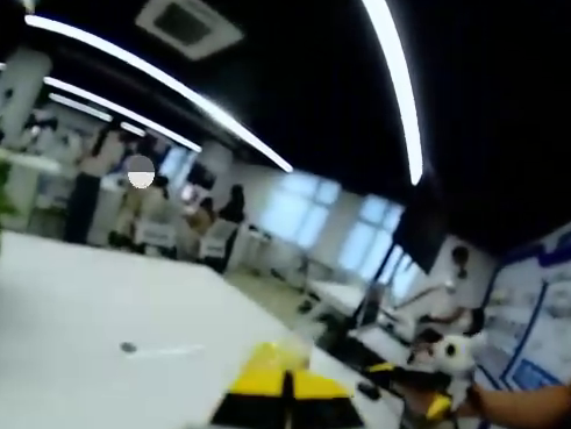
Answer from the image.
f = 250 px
Query: How far is the surface at (201,258) located from the surface at (394,102) (metres)?
Result: 3.12 m
Query: Say which is nearer to the lens: the surface at (407,279) or the surface at (295,263).
Result: the surface at (407,279)
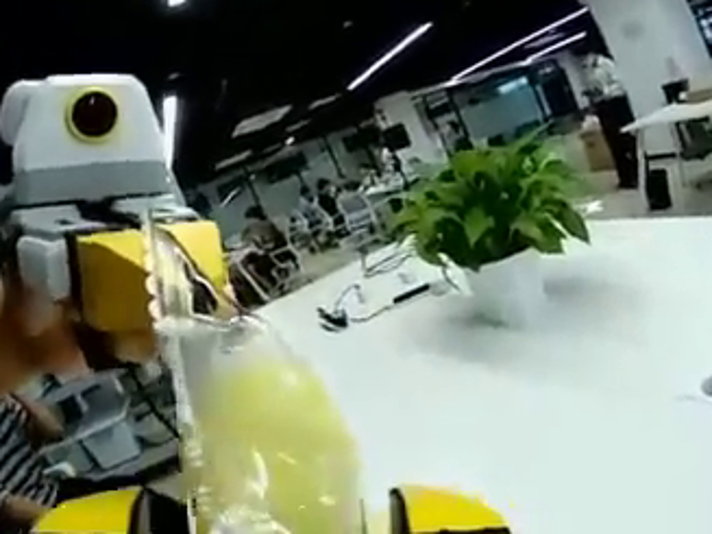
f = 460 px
Query: How far is the surface at (118,107) located from the surface at (16,297) (metres)?
Result: 0.11 m
Query: Say which is nearer to the lens: the surface at (636,101) or the surface at (118,107).
Result: the surface at (118,107)
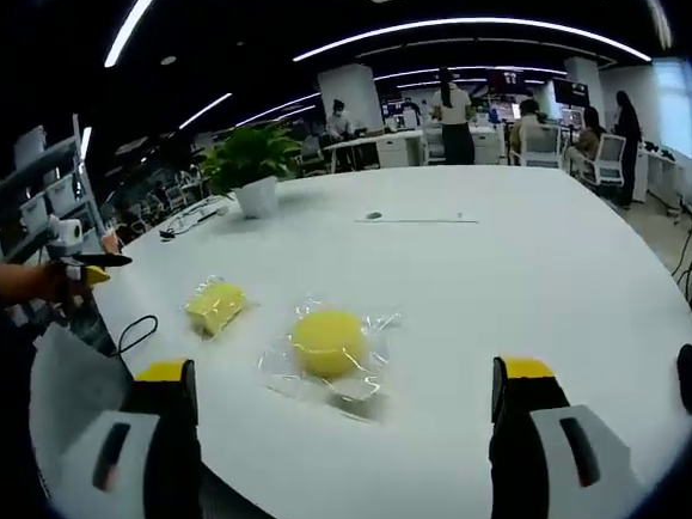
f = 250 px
Query: How far is the surface at (289,269) located from the surface at (379,205) (metres)?
Result: 0.34 m
Query: Say which is nearer to the lens: the surface at (348,404) or the surface at (219,325).
Result: the surface at (348,404)
